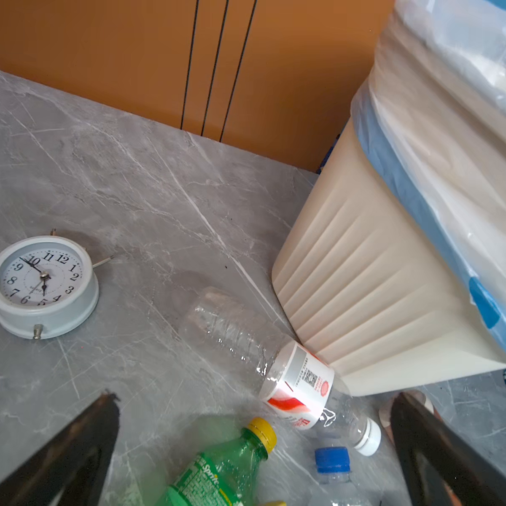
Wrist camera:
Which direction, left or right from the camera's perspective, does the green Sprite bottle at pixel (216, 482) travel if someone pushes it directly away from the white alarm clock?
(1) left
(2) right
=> 2
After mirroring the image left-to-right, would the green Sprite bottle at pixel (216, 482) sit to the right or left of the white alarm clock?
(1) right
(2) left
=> 2
